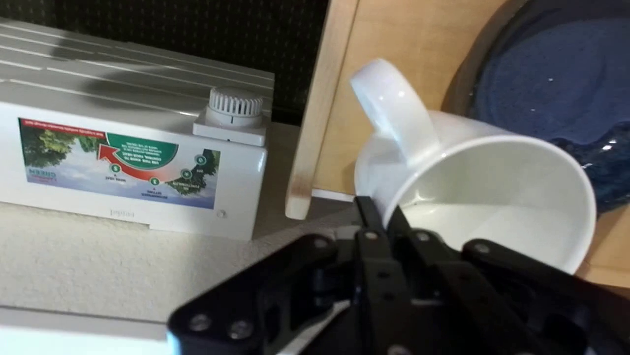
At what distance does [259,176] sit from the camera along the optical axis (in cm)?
42.4

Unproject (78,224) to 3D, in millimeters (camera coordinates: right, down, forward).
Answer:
(-277, 52, 424)

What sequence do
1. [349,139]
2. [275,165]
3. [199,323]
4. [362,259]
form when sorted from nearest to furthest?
[199,323] < [362,259] < [349,139] < [275,165]

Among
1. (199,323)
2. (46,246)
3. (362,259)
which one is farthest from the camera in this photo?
(46,246)

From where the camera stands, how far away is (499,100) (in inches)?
10.62

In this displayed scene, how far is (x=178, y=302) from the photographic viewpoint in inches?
14.09

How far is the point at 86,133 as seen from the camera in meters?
0.387

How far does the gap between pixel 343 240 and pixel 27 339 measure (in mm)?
307

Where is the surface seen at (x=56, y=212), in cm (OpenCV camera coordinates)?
(-30.9, 3.9, 43.2)

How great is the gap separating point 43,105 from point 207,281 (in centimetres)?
25.5

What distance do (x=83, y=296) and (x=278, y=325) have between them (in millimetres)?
321

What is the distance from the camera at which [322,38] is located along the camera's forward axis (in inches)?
10.79

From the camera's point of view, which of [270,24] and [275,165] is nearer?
[275,165]

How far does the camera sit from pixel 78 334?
0.297 meters

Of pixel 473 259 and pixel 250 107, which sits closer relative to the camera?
pixel 473 259

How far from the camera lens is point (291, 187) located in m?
0.319

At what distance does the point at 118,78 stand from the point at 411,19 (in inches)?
17.25

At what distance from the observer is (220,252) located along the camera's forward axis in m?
0.434

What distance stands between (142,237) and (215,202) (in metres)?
0.094

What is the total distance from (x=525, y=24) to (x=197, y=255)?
38.5 centimetres

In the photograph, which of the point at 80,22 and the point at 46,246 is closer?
the point at 46,246

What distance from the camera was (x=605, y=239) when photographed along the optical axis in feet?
1.116

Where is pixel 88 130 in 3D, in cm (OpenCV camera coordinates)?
(-24.1, -5.2, 38.6)
